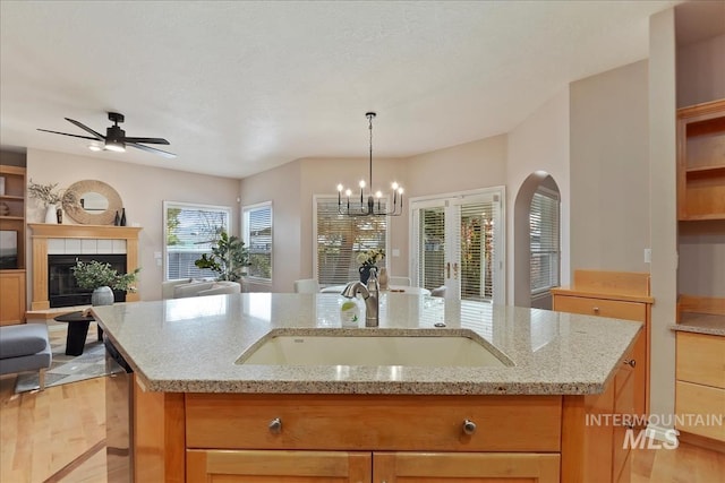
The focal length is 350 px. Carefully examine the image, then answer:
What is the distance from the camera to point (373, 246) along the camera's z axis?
18.9 ft

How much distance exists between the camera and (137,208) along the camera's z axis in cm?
614

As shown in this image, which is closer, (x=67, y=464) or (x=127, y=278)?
(x=67, y=464)

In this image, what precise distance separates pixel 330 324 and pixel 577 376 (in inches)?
37.5

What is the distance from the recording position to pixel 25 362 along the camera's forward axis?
287cm

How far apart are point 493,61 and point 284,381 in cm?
283

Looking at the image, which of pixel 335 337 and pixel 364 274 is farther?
pixel 364 274

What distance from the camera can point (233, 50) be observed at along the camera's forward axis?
2.55 metres

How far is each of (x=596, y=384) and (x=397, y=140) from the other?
4275mm

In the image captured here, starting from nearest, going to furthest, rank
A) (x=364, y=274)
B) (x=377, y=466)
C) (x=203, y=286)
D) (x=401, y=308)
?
(x=377, y=466), (x=401, y=308), (x=364, y=274), (x=203, y=286)

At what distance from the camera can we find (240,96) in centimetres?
336

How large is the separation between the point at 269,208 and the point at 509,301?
14.4ft

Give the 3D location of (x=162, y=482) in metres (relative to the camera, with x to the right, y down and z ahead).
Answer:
(-0.51, 0.62, 0.91)

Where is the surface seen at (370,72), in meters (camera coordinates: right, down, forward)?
(0.07, -1.39, 2.90)

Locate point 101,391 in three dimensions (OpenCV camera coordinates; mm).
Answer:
(-2243, 1294, 3027)

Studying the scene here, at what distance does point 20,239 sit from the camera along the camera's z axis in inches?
214

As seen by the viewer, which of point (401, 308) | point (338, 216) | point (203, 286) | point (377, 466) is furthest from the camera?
point (338, 216)

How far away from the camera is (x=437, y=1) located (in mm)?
2045

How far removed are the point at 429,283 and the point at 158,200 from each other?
5.01m

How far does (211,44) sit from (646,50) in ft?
10.4

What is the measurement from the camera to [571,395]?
0.86 metres

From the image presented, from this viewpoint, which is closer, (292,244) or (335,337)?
(335,337)

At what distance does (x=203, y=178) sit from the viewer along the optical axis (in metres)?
6.94
